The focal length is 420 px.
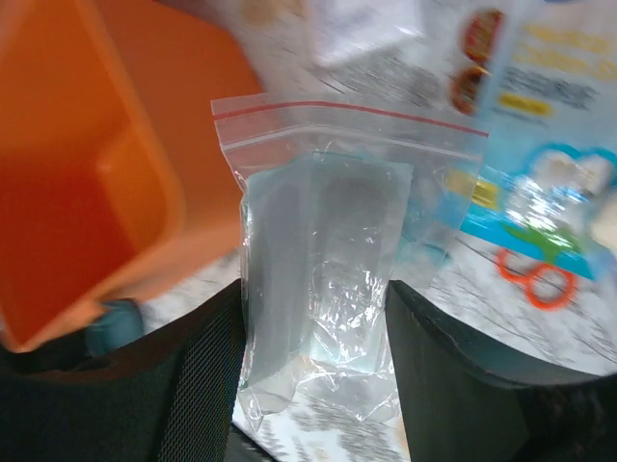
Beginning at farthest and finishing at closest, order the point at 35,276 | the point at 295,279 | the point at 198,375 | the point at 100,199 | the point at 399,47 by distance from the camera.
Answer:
1. the point at 100,199
2. the point at 35,276
3. the point at 399,47
4. the point at 295,279
5. the point at 198,375

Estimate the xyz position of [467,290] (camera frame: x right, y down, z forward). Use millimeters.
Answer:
(97, 36, 251)

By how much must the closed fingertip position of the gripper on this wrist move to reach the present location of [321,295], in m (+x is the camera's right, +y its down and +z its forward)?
(0.002, 0.006, 0.017)

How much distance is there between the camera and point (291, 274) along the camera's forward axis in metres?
0.161

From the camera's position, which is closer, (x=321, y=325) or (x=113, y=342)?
(x=321, y=325)

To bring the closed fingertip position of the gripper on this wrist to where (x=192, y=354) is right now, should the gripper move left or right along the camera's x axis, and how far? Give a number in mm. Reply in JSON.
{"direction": "left", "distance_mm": 27}

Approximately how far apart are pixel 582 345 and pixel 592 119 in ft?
0.396

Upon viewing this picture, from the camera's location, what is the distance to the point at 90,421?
5.0 centimetres

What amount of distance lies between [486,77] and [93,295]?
0.241m

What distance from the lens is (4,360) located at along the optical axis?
1.242ft

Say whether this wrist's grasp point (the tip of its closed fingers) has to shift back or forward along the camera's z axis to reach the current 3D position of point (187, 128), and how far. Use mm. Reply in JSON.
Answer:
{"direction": "forward", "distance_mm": 63}

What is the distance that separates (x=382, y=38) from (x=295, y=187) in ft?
0.436

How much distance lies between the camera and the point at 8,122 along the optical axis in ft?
0.982

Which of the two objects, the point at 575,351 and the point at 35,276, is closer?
the point at 575,351

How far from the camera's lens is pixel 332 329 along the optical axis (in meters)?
0.172

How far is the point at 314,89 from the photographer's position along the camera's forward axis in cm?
28.0

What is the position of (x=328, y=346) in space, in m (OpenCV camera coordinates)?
(0.008, 0.049, 0.176)

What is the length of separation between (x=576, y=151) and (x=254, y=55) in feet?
0.710

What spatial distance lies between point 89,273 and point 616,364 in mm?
381

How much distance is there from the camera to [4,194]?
1.103 feet

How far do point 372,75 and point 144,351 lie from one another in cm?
22.5

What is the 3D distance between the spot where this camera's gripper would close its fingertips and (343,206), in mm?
30

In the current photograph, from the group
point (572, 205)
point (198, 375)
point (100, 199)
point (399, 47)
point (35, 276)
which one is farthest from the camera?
point (100, 199)

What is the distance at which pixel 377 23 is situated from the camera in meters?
0.231

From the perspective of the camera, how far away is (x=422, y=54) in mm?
241

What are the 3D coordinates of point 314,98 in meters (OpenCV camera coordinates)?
(0.004, -0.089, 0.281)

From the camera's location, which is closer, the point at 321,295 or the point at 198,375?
the point at 198,375
